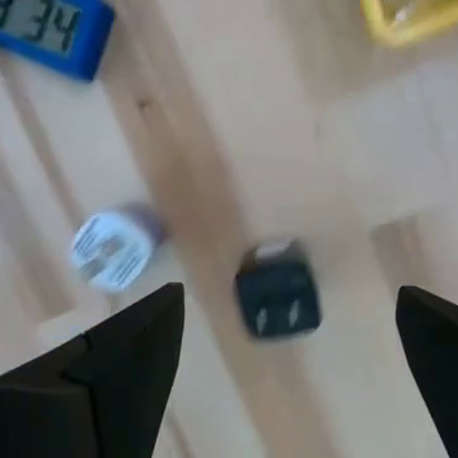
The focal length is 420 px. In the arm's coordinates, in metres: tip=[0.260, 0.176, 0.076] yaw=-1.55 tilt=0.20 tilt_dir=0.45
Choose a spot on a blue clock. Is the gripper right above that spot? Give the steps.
Blue clock: at (33, 29)
Spot straight below the gripper: (293, 246)
Offset right in the picture ~ -0.111 m
Offset up in the picture ~ 0.089 m
Picture right, in the arm's axes = (cos(yaw), sin(yaw)) = (cos(-1.55), sin(-1.55)) = (0.021, -1.000)
Picture up, in the arm's axes = (-sin(yaw), cos(yaw)) = (1.000, 0.021)
Move = offset right * picture right + offset up * picture up = -0.111 * (0.021, -1.000) + 0.089 * (1.000, 0.021) = (0.087, 0.113) m
New position = tip + move = (0.260, 0.176) + (0.087, 0.113) = (0.347, 0.289) m
Distance to move = sqrt(0.087**2 + 0.113**2) = 0.143 m
Lined up (within 0.02 m)? 0.143 >= 0.02, so no
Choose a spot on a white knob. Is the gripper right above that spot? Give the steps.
White knob: at (112, 248)
Spot straight below the gripper: (293, 246)
Offset right in the picture ~ -0.072 m
Offset up in the picture ~ 0.000 m
Picture right, in the arm's axes = (cos(yaw), sin(yaw)) = (cos(-1.55), sin(-1.55)) = (0.021, -1.000)
Picture up, in the arm's axes = (-sin(yaw), cos(yaw)) = (1.000, 0.021)
Move = offset right * picture right + offset up * picture up = -0.072 * (0.021, -1.000) + 0.000 * (1.000, 0.021) = (-0.002, 0.072) m
New position = tip + move = (0.260, 0.176) + (-0.002, 0.072) = (0.258, 0.248) m
Distance to move = sqrt((-0.002)**2 + 0.072**2) = 0.072 m
Lined up (within 0.02 m)? 0.072 >= 0.02, so no
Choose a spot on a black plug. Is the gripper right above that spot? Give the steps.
Black plug: at (279, 291)
Spot straight below the gripper: (293, 246)
Offset right in the picture ~ -0.005 m
Offset up in the picture ~ -0.015 m
Picture right, in the arm's axes = (cos(yaw), sin(yaw)) = (cos(-1.55), sin(-1.55)) = (0.021, -1.000)
Picture up, in the arm's axes = (-sin(yaw), cos(yaw)) = (1.000, 0.021)
Move = offset right * picture right + offset up * picture up = -0.005 * (0.021, -1.000) + (-0.015) * (1.000, 0.021) = (-0.015, 0.005) m
New position = tip + move = (0.260, 0.176) + (-0.015, 0.005) = (0.245, 0.181) m
Distance to move = sqrt((-0.015)**2 + 0.005**2) = 0.016 m
Lined up (within 0.02 m)? 0.016 < 0.02, so yes
